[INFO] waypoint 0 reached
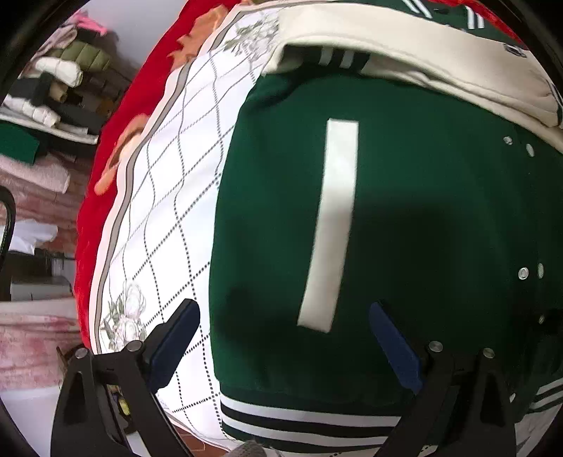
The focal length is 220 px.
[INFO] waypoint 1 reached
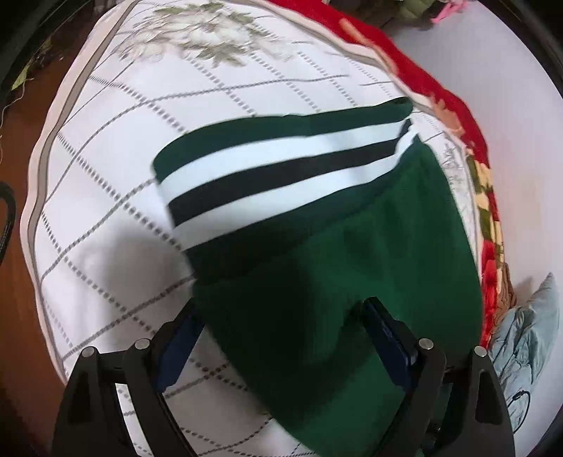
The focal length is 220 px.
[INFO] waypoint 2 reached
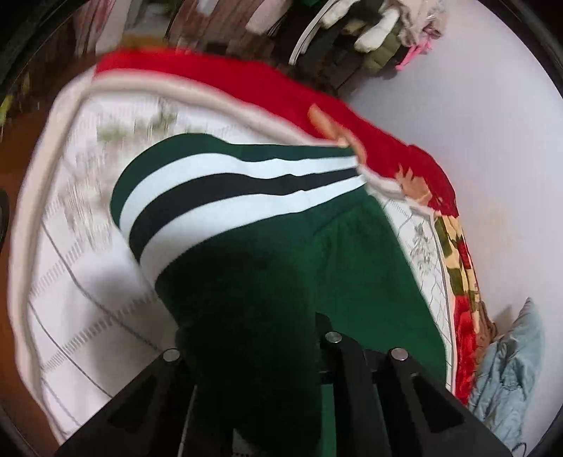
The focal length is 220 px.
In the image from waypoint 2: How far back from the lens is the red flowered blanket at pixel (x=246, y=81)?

approximately 24.4 cm

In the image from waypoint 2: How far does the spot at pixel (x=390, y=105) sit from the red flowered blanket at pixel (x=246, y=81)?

approximately 140.7 cm

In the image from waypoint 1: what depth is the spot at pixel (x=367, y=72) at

approximately 23.1 cm

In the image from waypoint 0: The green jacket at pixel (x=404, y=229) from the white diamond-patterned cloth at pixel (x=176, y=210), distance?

approximately 22.1 cm

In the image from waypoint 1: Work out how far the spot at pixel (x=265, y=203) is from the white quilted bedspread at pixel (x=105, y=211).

approximately 9.4 cm

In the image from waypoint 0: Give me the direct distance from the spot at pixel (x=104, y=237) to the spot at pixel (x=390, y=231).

approximately 38.7 cm

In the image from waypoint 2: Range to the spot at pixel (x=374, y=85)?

approximately 121.0 cm

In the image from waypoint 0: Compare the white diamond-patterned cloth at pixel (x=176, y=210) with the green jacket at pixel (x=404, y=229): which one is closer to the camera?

the green jacket

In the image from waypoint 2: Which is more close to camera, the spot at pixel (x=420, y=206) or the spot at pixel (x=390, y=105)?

the spot at pixel (x=420, y=206)

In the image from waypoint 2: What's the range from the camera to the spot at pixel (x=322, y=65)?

approximately 133.4 cm

